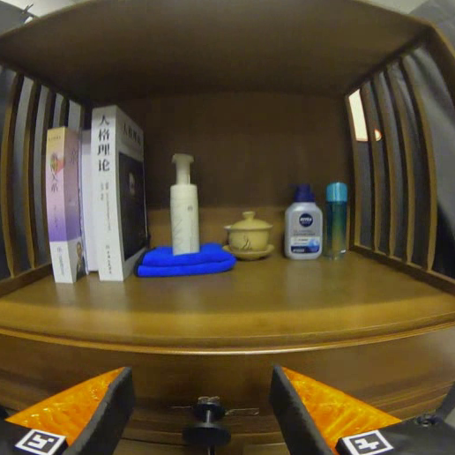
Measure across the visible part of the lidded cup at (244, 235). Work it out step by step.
Physical size: about 6.8 cm
Endpoints: (227, 236), (270, 234)
Size in the image = sqrt((270 - 227)^2 + (236 - 234)^2) = 43 px
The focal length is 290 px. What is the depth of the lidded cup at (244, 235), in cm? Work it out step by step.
Depth = focal length * physical size / size in the image = 290 * 6.8 / 43 = 45.9 cm
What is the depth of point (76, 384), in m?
0.21
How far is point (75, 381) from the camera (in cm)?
20.9
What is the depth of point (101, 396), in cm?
10.8
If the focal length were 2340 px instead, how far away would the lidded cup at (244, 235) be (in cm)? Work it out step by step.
Depth = focal length * physical size / size in the image = 2340 * 6.8 / 43 = 370.0 cm
